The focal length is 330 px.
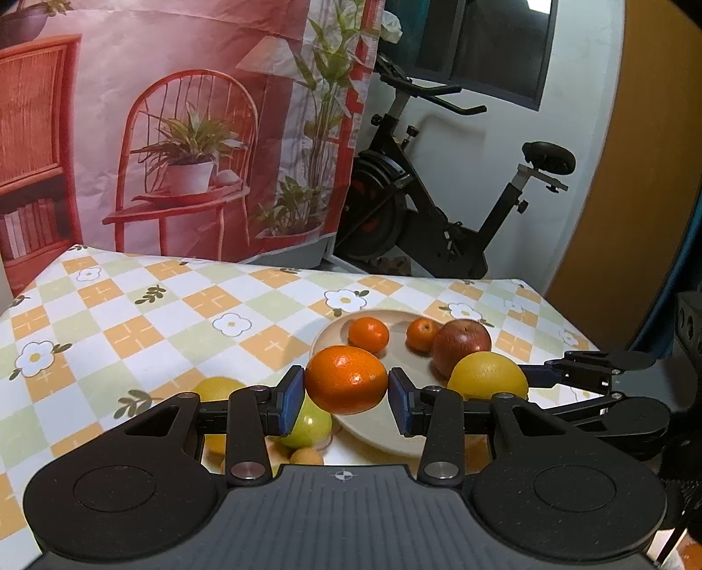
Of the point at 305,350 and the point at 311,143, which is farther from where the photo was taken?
the point at 311,143

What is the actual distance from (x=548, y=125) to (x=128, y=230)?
5.062ft

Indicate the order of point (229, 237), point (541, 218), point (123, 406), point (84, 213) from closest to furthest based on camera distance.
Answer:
point (123, 406), point (84, 213), point (229, 237), point (541, 218)

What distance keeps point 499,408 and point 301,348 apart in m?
0.272

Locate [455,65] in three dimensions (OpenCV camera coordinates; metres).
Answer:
(0.553, -1.158, 1.282)

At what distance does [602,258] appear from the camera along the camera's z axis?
0.662 metres

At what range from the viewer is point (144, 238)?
2.363ft

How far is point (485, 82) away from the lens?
1.223 metres

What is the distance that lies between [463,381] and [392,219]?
1204 millimetres

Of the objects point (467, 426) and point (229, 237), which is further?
point (229, 237)

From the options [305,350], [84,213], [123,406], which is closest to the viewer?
[123,406]

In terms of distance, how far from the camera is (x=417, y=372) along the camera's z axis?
333mm

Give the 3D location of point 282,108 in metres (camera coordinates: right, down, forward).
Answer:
(-0.190, -0.569, 0.868)

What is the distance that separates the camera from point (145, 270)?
1.333 ft

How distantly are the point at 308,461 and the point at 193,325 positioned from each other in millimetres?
208

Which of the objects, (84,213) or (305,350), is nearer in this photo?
(305,350)

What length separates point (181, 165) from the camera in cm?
71.0

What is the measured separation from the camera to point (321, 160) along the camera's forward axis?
1129 millimetres

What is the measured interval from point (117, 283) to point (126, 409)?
21.6 centimetres

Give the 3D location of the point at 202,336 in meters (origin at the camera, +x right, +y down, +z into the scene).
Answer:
(-0.151, 0.043, 0.323)

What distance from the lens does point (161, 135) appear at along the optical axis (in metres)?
0.619

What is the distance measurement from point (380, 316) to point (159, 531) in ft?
1.149

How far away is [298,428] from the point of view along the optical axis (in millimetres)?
220
